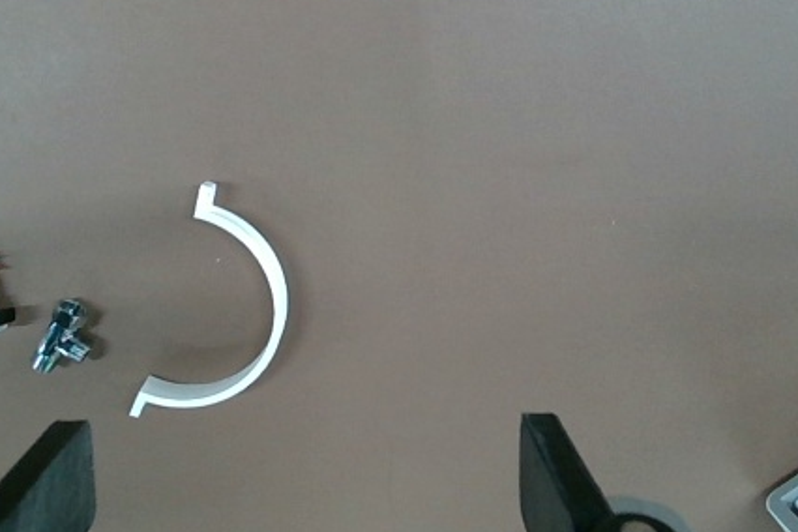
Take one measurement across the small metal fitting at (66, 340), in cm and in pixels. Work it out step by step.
True size ≈ 3.4 cm
Opposite edges: (47, 331), (88, 350)
Apparent size = sqrt((88 - 47)^2 + (350 - 331)^2) = 45 px
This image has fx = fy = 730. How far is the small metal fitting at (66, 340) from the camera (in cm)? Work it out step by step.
Distance = focal length * true size / apparent size = 730 * 3.4 / 45 = 55.2 cm
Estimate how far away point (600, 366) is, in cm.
56.8
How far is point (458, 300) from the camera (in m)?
0.56
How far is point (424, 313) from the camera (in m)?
0.57
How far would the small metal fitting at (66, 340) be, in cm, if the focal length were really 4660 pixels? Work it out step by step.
Distance = focal length * true size / apparent size = 4660 * 3.4 / 45 = 352.1 cm
